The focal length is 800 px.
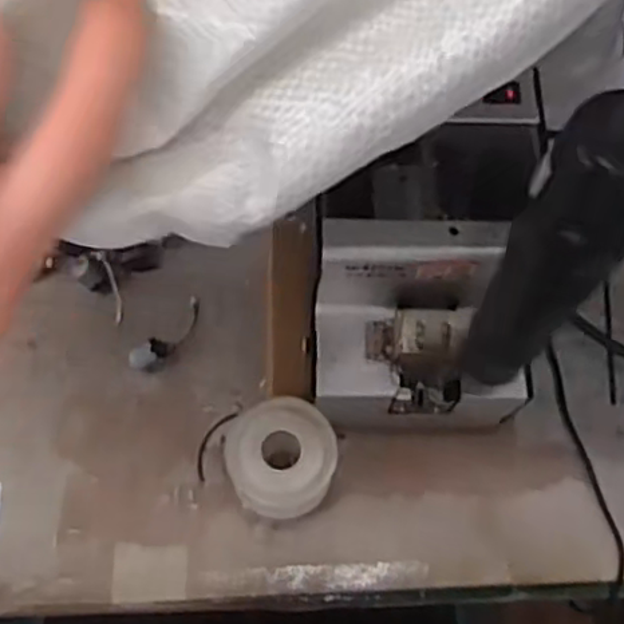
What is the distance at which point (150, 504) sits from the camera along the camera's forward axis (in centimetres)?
50.5

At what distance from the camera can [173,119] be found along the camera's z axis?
0.732 feet

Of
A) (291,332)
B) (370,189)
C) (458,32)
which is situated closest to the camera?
(458,32)

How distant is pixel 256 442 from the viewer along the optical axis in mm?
457

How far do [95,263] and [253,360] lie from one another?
0.129 m

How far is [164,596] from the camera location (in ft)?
1.583

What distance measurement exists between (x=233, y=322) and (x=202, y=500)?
12.5 centimetres

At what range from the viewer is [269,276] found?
56.3cm

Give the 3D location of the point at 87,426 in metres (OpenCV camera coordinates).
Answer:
(-0.150, 0.077, 0.528)

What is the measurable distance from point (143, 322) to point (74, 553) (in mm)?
160

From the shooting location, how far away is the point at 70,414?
53.1cm

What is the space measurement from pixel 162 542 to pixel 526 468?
0.787ft

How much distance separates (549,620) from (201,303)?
0.679m

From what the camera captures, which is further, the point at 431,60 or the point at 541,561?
the point at 541,561

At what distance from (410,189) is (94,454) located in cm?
26.4

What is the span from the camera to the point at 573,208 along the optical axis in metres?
0.260

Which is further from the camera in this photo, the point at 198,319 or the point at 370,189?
the point at 198,319

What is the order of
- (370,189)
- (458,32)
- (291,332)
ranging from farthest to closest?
(291,332) → (370,189) → (458,32)

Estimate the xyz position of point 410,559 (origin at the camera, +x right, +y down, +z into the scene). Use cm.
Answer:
(6.0, 15.3, 50.0)

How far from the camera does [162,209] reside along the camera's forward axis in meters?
0.226

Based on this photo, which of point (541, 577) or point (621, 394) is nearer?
point (541, 577)

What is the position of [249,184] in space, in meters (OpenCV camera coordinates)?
(-0.018, -0.036, 0.227)

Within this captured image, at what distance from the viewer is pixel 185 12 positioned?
213 mm
